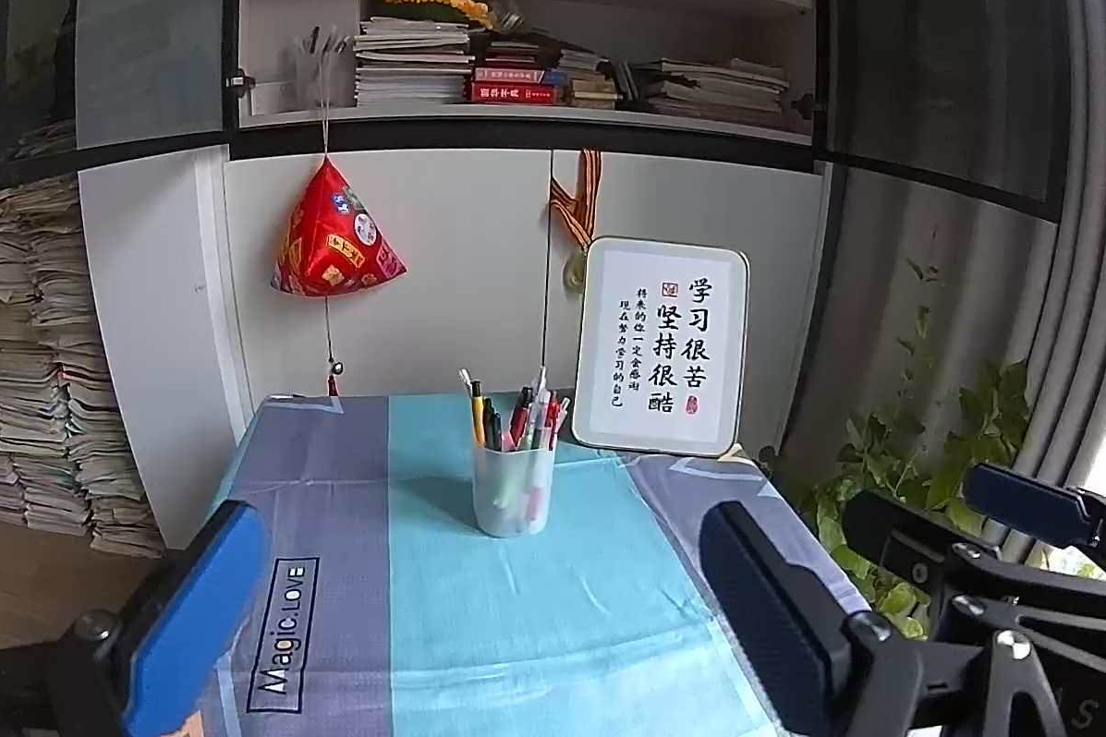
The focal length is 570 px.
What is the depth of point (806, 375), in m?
1.060
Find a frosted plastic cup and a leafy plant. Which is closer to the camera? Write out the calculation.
Frosted plastic cup: pixel (509, 482), depth ≈ 47.1 cm
Leafy plant: pixel (889, 457), depth ≈ 62.4 cm
Compare the depths: 47.1 < 62.4
Closer to the camera: frosted plastic cup
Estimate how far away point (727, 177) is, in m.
0.880
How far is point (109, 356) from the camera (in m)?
0.836
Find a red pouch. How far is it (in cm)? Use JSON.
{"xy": [334, 248], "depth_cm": 73.3}
